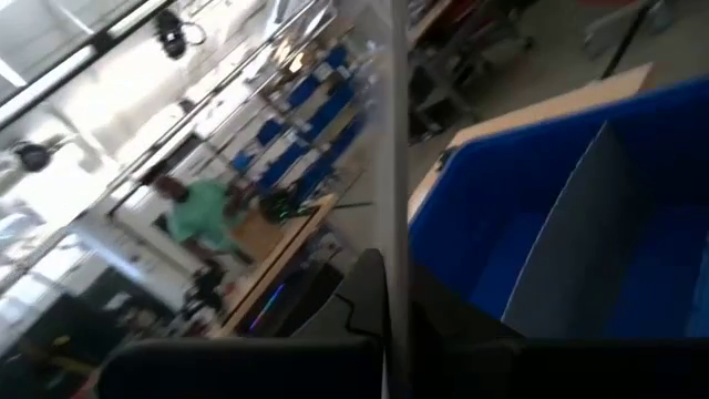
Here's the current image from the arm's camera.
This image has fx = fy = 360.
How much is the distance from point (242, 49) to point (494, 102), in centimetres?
327.9
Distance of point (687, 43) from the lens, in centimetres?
199.1
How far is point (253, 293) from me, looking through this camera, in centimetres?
229.6
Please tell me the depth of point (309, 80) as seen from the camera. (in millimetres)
5016
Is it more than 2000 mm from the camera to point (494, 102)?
Yes.
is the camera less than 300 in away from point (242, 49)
Yes.
